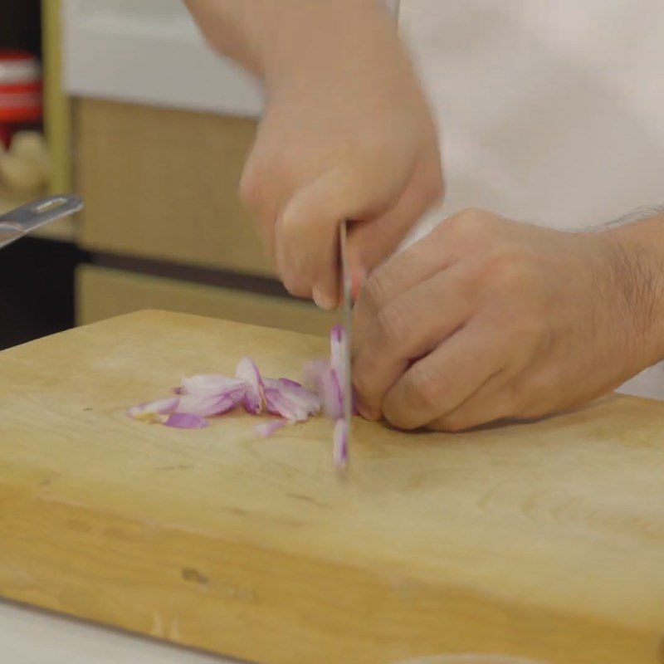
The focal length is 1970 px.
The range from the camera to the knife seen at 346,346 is 932 mm.
